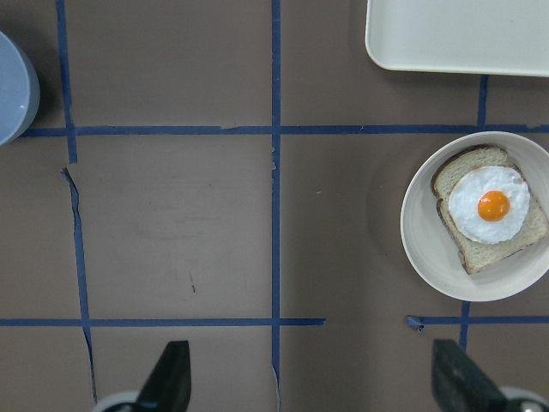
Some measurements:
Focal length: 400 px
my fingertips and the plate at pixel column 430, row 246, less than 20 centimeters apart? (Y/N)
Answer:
N
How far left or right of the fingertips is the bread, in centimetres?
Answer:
22.7 centimeters to the right
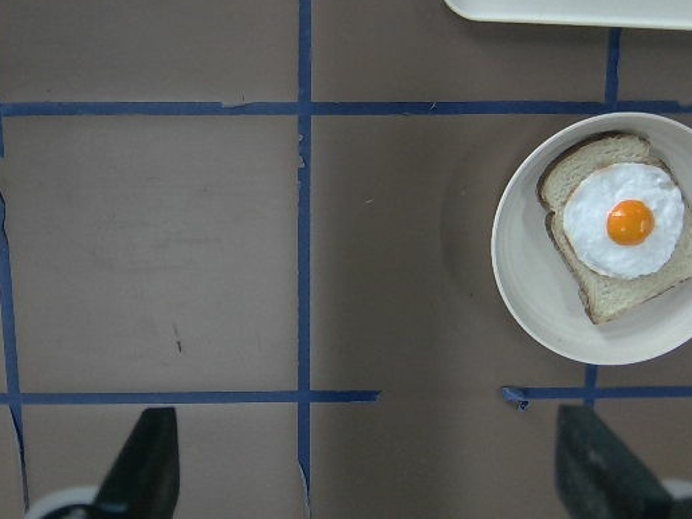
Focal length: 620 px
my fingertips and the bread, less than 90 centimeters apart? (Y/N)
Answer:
Y
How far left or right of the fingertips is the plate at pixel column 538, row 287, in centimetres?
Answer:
17.0 centimeters to the right
